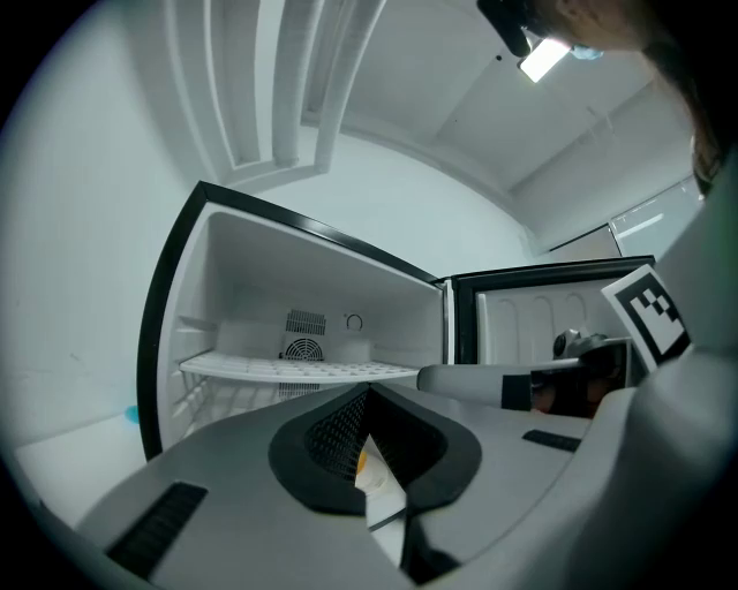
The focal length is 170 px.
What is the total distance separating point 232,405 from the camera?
0.250 meters

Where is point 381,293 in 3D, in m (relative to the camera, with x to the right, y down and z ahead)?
(0.022, -0.004, 0.344)

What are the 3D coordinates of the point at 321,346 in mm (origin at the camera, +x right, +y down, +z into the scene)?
(-107, 112, 367)

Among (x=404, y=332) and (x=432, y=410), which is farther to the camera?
(x=404, y=332)

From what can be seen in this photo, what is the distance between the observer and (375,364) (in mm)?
369

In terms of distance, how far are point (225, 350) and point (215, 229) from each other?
22.9 centimetres

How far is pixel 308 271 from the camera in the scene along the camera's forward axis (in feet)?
0.845

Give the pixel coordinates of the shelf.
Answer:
(301, 370)

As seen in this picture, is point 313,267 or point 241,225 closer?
point 241,225

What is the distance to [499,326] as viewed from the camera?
0.237 metres

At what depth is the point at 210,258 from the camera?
6.25 inches

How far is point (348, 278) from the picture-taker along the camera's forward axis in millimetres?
279

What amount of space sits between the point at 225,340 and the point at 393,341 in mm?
345

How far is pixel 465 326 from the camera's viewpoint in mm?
264

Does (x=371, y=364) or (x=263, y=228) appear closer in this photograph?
(x=263, y=228)

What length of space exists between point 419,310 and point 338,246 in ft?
0.732

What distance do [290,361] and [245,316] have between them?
0.121 m

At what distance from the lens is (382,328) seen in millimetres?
429
